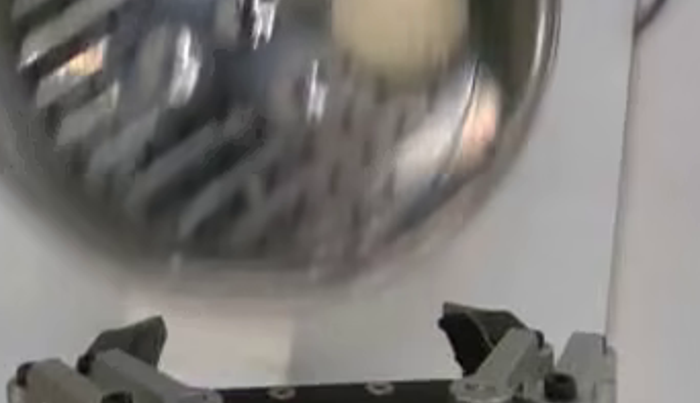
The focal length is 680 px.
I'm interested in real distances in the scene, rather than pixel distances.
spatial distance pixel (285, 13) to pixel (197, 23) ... 5.0 centimeters
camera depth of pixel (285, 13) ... 37.1 centimeters
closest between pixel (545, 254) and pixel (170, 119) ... Pixel (170, 119)
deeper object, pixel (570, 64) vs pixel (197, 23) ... Pixel (570, 64)
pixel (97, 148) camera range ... 34.3 centimeters
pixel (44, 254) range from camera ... 46.5 centimeters
